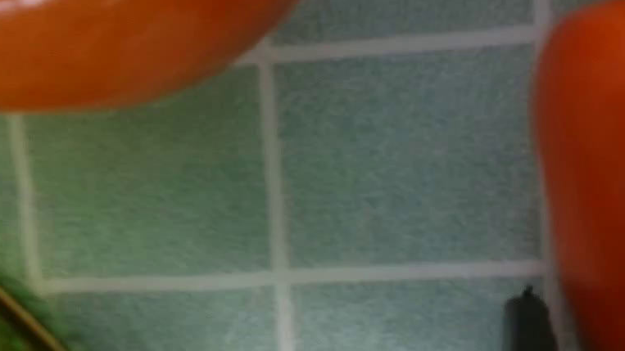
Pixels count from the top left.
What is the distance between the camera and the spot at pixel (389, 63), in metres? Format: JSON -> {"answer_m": 0.130}
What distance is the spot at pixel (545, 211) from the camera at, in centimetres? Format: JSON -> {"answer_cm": 12.7}
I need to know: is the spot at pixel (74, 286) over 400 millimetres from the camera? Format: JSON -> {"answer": false}
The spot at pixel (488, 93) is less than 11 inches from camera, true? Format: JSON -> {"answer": true}
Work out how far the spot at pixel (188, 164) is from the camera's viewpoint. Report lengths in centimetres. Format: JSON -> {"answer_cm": 14.0}
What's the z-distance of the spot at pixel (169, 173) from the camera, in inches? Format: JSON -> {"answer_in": 5.6}
